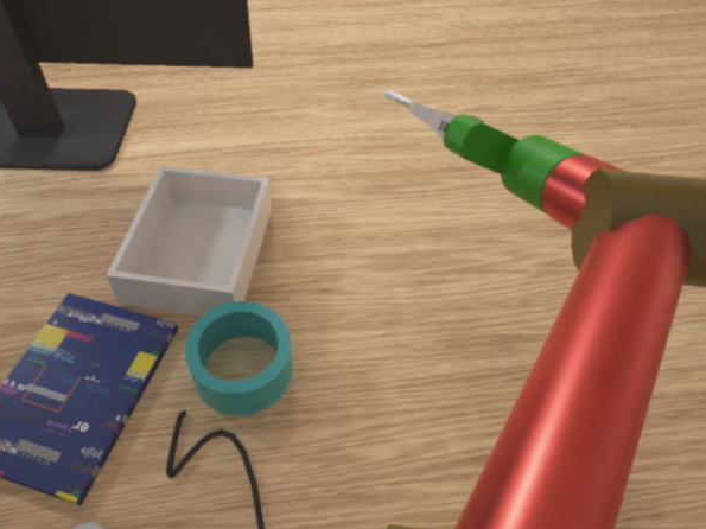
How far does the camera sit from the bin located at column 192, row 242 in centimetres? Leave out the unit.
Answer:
68.6
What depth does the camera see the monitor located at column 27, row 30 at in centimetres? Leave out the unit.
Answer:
68.4
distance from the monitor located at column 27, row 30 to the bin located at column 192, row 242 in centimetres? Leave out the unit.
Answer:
32.5
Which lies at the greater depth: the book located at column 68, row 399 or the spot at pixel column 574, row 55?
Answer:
spot at pixel column 574, row 55
